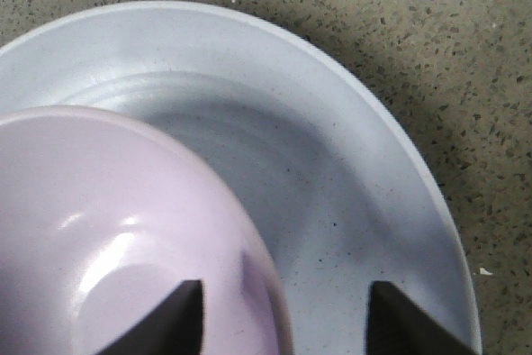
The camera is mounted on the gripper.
Q: The bowl at 114,215: which way does the plate at 338,193 have to move to get there, right or left?
A: Left.
Q: I need the gripper to get away from the bowl at 114,215. In the image, should it go down or up?
A: Down.
Q: Does a 2.7cm forward stroke of the gripper carry the fingertips past the bowl at 114,215? Yes or no?
A: No.
